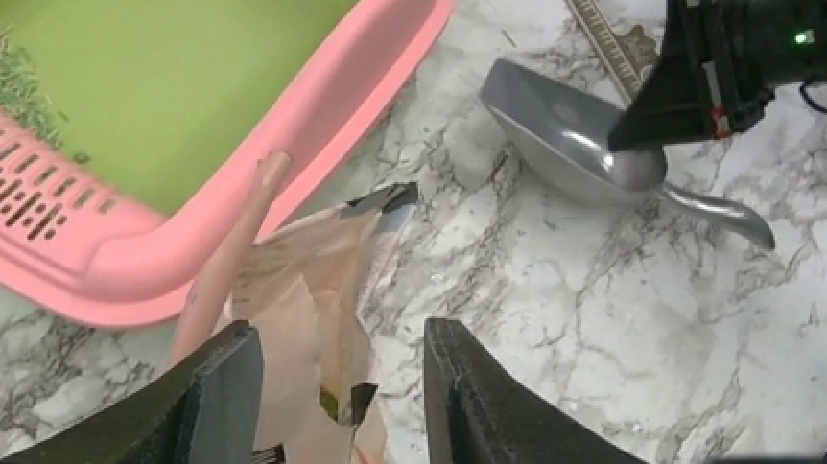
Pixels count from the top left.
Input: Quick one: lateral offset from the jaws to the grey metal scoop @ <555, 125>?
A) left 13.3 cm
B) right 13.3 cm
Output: B) right 13.3 cm
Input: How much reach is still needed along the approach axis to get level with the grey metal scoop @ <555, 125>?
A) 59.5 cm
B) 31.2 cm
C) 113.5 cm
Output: B) 31.2 cm
